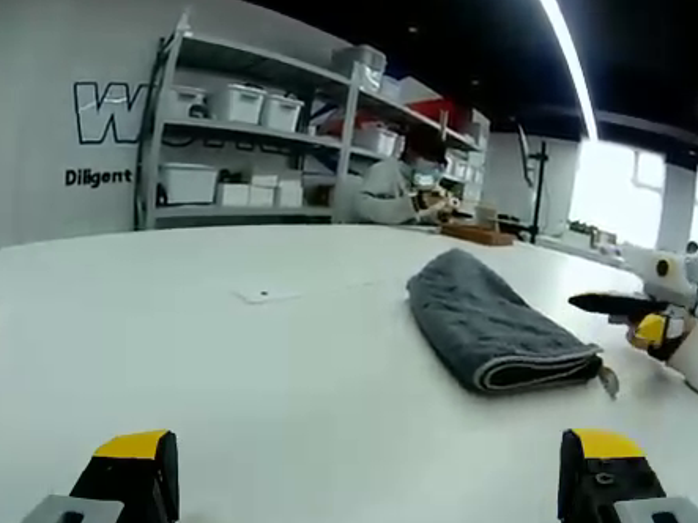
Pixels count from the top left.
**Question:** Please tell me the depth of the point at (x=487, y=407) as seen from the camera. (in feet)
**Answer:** 0.7ft

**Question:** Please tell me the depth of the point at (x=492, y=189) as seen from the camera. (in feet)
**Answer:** 19.5ft

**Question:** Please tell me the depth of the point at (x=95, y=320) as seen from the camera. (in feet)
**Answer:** 0.9ft

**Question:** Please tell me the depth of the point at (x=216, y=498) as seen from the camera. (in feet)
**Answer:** 0.4ft

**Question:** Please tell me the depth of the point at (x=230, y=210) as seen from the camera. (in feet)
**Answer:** 7.7ft

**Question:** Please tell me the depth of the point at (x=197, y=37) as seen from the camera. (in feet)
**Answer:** 5.2ft

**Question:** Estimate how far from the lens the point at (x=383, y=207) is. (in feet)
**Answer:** 5.0ft

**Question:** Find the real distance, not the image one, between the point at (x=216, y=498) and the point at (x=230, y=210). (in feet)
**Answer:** 7.9ft

